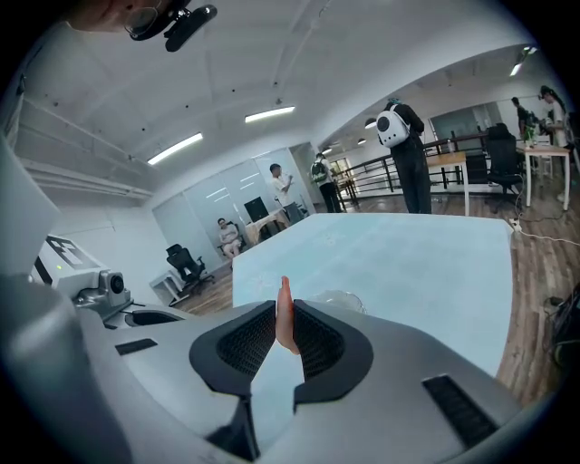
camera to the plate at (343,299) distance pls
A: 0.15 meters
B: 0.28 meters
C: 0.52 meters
B: 0.28 meters
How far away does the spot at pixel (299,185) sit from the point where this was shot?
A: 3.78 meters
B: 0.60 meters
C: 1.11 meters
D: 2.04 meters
A: 3.78 meters
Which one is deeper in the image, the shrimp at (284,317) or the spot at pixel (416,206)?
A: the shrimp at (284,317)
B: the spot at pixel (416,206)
B: the spot at pixel (416,206)
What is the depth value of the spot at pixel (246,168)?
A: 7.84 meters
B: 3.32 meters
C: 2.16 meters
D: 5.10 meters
B: 3.32 meters
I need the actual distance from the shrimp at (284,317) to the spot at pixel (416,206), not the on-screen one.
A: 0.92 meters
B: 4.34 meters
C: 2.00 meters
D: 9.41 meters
C: 2.00 meters
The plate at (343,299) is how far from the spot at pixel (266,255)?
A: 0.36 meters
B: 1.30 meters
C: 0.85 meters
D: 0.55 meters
D: 0.55 meters
